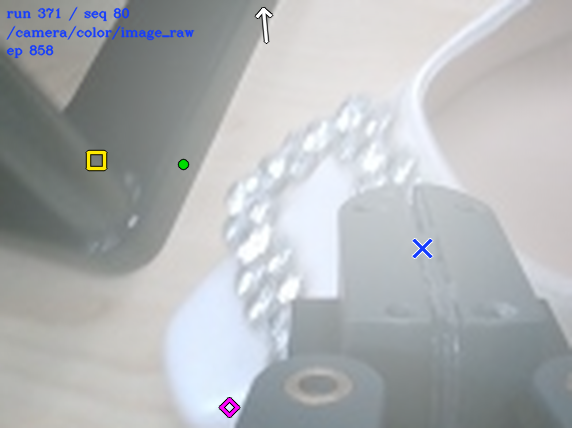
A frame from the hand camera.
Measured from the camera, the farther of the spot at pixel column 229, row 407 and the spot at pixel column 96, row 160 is the spot at pixel column 96, row 160.
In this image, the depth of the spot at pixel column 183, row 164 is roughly 21.2 cm.
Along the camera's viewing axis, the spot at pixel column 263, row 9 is 23.4 cm out.
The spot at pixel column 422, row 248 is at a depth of 9.3 cm.
